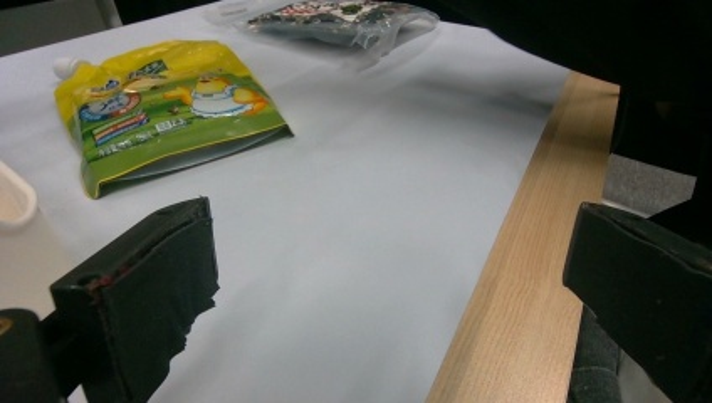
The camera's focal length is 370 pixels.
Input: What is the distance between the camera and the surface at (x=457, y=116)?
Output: 30.4 centimetres or so.
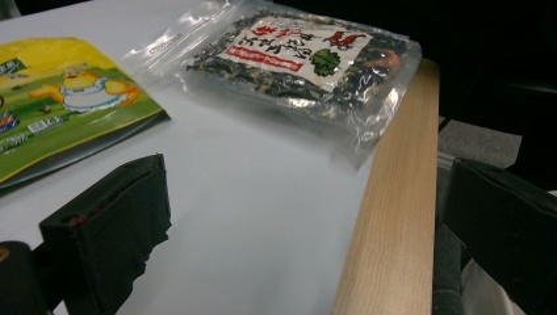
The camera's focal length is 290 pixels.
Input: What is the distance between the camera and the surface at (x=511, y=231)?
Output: 6.8 centimetres or so.
